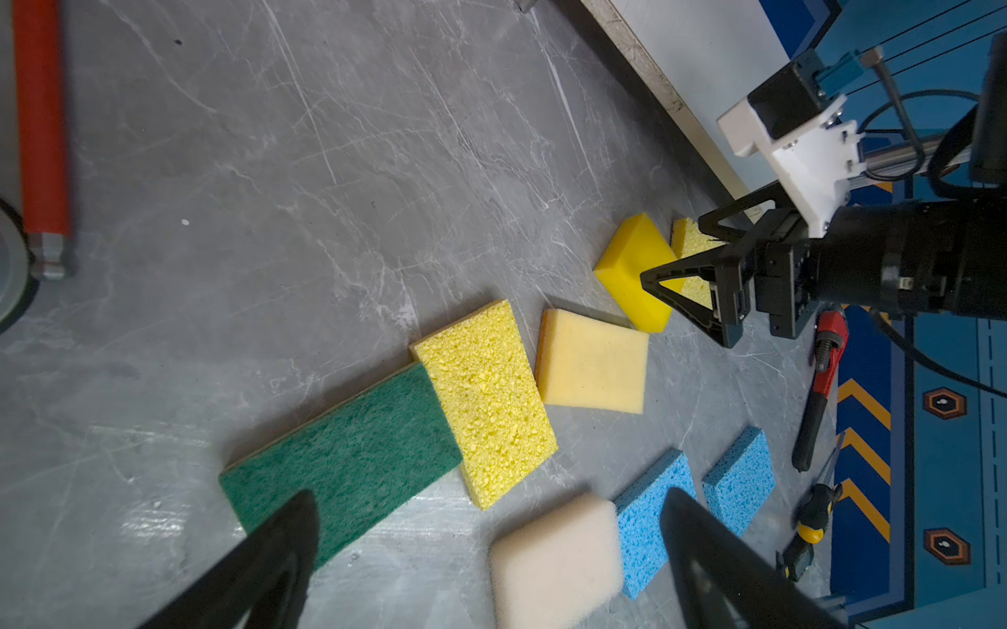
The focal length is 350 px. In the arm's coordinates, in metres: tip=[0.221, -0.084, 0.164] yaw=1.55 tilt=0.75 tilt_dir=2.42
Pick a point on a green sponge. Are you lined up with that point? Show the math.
Green sponge: pixel (338, 452)
Spot straight below the gripper: (378, 416)
Error right in the picture: about -0.022 m
Error up in the picture: about -0.016 m
Picture right, in the arm's axes = (cos(yaw), sin(yaw)) = (cos(1.55), sin(1.55)) = (0.021, 1.000)
Picture up, in the arm's axes = (-sin(yaw), cos(yaw)) = (-1.000, 0.021)
Move = error right * picture right + error up * picture up = -0.022 * (0.021, 1.000) + (-0.016) * (-1.000, 0.021) = (0.016, -0.022) m
Target = tip + move = (0.221, -0.084) + (0.016, -0.022) = (0.237, -0.106) m
Length of the move = sqrt(0.016^2 + (-0.022)^2) = 0.027 m
Lined up (within 0.02 m)? 0.027 >= 0.02, so no
